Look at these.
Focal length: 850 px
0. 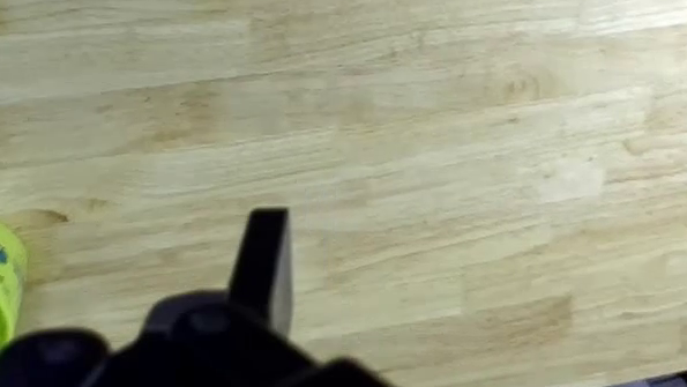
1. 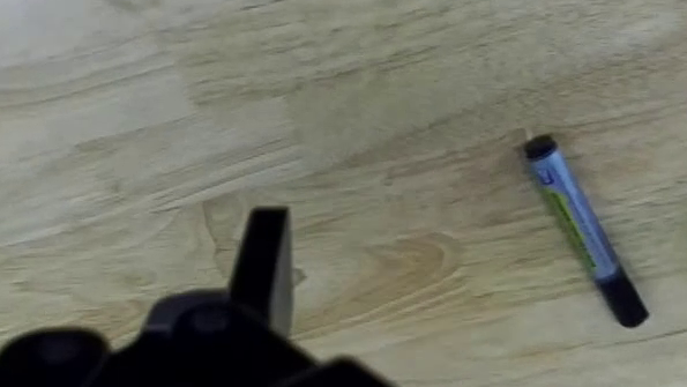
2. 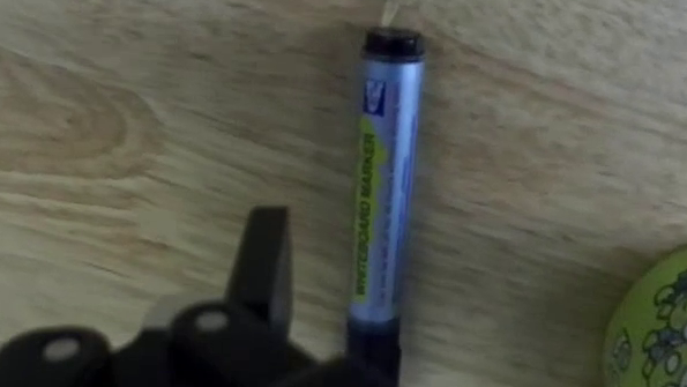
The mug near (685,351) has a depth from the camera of 24 cm.
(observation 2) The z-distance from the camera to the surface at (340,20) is 25 cm.
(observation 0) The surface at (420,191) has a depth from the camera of 73 cm.
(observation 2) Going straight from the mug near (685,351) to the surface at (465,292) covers 7 cm.
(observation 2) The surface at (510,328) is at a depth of 29 cm.
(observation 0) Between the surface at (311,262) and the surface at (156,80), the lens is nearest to the surface at (156,80).
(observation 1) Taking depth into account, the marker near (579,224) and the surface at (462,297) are 9 cm apart.
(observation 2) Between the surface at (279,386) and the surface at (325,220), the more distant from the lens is the surface at (325,220).
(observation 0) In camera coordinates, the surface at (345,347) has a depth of 78 cm.
